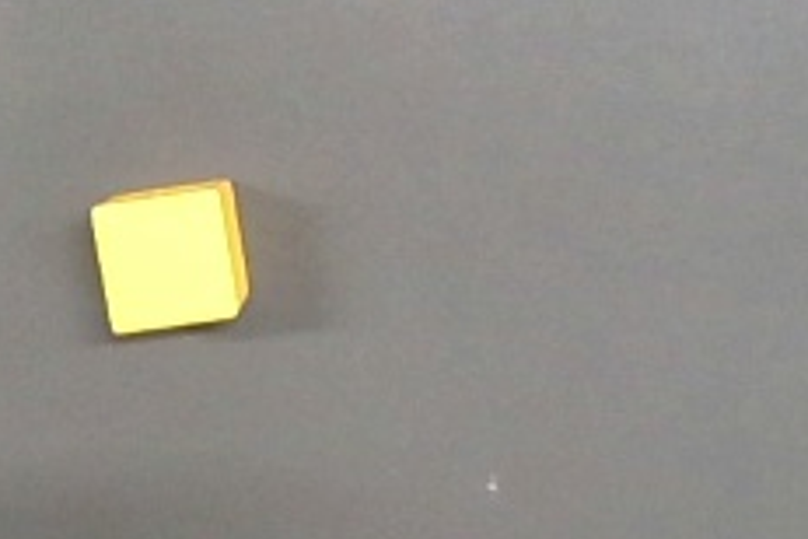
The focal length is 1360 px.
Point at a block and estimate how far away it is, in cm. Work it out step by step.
Location: (169, 246)
Opposite edges: (102, 269), (244, 247)
Apparent span = √((244 - 102)² + (269 - 247)²) = 144 px
True span ≈ 5.5 cm
Depth = focal length · true span / apparent span = 1360 · 5.5 / 144 = 51.9 cm
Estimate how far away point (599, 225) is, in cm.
55.6
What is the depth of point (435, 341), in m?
0.568
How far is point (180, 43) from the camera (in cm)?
55.1
